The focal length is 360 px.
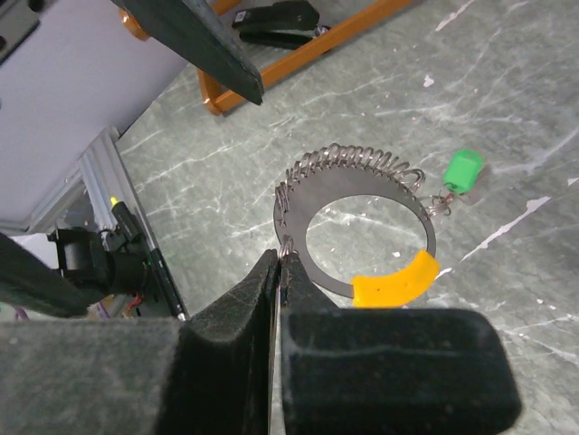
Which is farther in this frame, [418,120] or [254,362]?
[418,120]

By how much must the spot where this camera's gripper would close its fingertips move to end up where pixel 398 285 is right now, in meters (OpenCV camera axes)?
(0.057, 0.020, 0.037)

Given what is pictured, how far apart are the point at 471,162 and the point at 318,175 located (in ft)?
0.746

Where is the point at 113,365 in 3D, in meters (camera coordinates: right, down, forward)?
(-0.016, 0.013, 0.031)

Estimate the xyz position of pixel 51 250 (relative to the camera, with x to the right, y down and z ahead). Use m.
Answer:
(-0.288, 0.042, 0.414)

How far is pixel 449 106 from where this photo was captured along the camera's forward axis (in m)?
0.398

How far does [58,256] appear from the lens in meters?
0.419

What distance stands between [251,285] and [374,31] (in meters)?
0.451

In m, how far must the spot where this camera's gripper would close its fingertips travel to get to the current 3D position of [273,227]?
0.321

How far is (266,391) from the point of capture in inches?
2.83

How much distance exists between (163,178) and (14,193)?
0.346m

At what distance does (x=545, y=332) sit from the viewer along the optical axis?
12.65 inches

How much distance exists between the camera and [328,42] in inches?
17.98

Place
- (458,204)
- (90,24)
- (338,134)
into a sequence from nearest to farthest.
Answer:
(458,204) < (338,134) < (90,24)

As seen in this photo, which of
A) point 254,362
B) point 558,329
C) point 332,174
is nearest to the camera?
point 254,362

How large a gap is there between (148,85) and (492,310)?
643 mm

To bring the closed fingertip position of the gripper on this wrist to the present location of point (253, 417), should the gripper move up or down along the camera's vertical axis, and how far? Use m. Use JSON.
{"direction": "down", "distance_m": 0.023}

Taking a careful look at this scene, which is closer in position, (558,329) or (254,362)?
(254,362)

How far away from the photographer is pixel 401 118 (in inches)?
16.52

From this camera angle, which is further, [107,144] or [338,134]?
[107,144]

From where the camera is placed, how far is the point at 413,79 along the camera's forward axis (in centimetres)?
42.2

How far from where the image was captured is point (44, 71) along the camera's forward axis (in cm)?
54.2

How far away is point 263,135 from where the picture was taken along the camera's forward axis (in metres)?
0.504

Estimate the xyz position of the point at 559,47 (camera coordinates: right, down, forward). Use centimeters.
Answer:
(26.9, -17.1, 36.0)

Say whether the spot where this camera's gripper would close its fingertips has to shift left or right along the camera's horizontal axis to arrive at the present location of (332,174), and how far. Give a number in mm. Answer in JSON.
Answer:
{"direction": "right", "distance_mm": 23}

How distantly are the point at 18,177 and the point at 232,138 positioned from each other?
45.0 cm

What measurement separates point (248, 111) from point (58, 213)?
47.0cm
